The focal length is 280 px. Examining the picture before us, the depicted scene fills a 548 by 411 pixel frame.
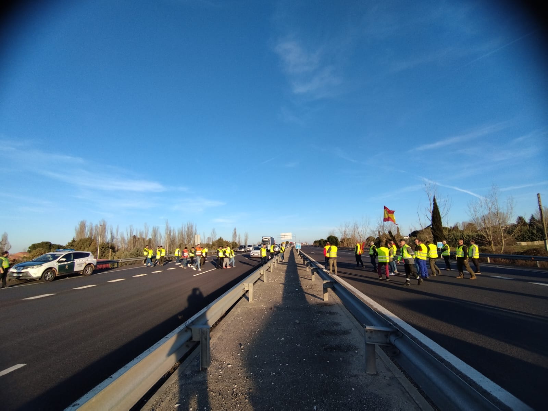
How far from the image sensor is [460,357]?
4.12 m

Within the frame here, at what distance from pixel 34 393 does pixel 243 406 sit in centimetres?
273

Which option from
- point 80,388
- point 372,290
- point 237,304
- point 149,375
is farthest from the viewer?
point 372,290

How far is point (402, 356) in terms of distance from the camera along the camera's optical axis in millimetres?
2631

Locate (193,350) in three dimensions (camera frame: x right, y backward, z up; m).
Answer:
(-1.34, -4.67, -2.40)

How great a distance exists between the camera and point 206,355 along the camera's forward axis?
3.77 metres

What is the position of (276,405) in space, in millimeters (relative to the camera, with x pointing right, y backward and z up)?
(24, -3004, -2126)

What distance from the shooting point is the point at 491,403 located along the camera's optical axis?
1.57 metres

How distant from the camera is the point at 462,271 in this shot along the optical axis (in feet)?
41.8

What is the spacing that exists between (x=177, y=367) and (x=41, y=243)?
43617mm

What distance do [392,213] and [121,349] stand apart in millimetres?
25989

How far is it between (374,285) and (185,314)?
7558 millimetres

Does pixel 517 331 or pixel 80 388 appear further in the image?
pixel 517 331

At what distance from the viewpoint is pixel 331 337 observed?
505 cm

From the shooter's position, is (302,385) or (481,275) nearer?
(302,385)

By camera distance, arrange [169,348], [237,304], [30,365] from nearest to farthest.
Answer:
[169,348], [30,365], [237,304]

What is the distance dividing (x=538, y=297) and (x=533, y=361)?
6180 millimetres

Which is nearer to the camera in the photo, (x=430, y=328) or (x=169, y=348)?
(x=169, y=348)

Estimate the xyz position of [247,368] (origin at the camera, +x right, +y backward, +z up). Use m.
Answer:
(-0.37, -3.91, -2.26)

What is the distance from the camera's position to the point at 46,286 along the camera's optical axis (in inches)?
539

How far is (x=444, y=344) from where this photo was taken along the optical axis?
464 centimetres

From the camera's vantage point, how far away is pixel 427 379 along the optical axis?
84.8 inches

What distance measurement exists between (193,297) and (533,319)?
9360 mm
